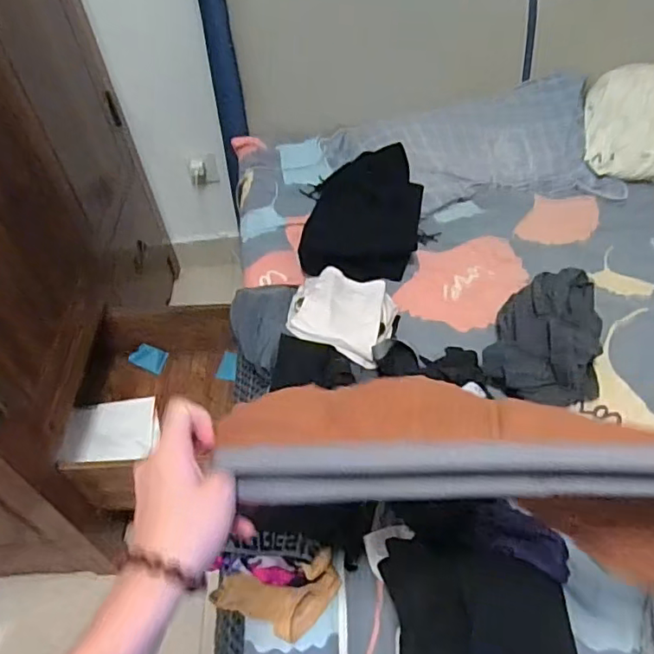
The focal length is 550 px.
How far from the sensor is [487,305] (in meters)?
0.991

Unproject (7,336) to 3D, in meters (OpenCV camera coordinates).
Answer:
(-0.495, 0.015, 0.859)

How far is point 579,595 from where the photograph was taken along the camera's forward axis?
2.158ft

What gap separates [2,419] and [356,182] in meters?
0.742

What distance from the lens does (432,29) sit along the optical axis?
1230mm

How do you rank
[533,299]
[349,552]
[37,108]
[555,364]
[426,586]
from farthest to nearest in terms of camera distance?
[37,108] > [533,299] > [555,364] > [349,552] > [426,586]

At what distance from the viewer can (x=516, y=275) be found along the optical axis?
1031 millimetres

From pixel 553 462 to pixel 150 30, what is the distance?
1.458 m

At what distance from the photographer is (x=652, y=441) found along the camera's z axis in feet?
1.269

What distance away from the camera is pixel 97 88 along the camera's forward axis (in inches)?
50.47

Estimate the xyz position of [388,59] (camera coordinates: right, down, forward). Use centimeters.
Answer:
(14.0, -60.6, 125.6)

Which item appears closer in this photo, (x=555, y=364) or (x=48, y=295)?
(x=555, y=364)

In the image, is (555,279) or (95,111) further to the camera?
(95,111)

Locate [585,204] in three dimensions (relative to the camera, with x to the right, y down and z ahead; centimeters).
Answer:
(54.2, -25.7, 116.5)

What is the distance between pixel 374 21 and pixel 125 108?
67.9cm

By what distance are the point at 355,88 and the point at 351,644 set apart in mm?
1120

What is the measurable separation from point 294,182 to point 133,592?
100.7 centimetres

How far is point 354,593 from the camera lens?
68.3 centimetres

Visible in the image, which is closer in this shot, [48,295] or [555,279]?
[555,279]

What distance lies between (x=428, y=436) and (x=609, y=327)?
2.142ft

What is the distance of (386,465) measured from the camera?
1.405ft

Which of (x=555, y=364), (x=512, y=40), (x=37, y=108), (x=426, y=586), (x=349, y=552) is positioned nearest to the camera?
(x=426, y=586)

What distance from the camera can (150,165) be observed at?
1.563 metres
